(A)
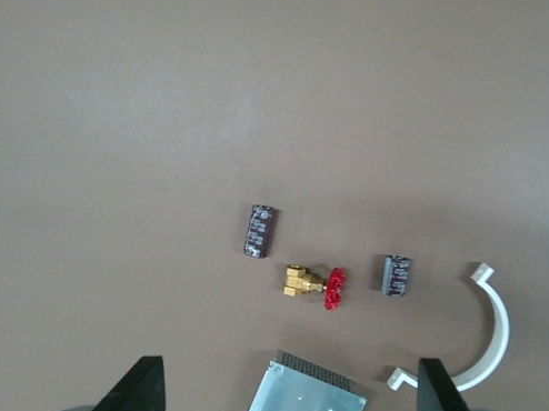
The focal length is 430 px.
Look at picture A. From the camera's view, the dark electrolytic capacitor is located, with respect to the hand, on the right.
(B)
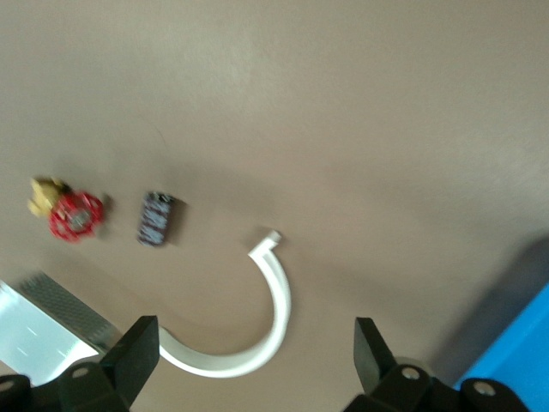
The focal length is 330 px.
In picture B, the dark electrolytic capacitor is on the left.
